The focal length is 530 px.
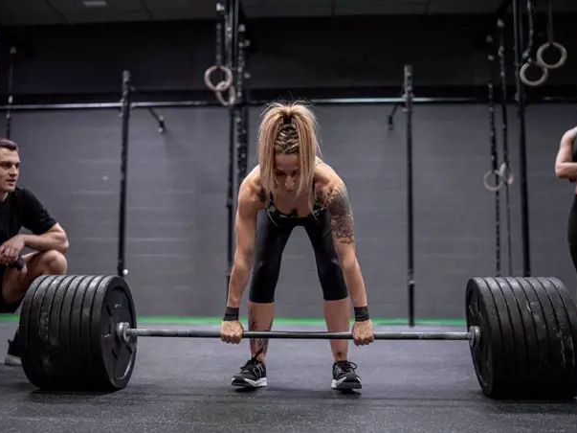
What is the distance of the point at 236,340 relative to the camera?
1.82 metres

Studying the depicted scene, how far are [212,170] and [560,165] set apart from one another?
3.14 m

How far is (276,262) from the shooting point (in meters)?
2.04

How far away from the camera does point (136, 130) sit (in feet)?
16.4

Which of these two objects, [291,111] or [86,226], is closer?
[291,111]

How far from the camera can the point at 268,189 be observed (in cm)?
184

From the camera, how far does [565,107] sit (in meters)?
4.78

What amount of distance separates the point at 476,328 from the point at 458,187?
309 cm

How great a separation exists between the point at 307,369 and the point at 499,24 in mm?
3154

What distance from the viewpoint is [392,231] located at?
481 cm

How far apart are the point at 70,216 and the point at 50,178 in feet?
1.37

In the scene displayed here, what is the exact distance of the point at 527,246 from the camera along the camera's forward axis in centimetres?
355

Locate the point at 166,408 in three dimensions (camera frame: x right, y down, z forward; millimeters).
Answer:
(-379, 598, 1667)

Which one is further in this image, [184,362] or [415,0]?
[415,0]

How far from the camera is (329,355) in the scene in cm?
282

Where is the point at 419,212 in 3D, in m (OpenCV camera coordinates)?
(1.18, -0.04, 4.80)

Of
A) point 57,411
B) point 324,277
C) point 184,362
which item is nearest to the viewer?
point 57,411

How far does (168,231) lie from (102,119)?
1242 millimetres

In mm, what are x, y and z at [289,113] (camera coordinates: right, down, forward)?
(3, -344, 1789)

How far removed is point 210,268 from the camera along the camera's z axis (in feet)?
16.0

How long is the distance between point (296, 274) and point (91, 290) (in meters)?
3.01

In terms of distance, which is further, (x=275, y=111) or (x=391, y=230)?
(x=391, y=230)

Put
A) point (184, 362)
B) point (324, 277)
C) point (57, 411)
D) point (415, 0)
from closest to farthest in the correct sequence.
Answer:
point (57, 411) < point (324, 277) < point (184, 362) < point (415, 0)
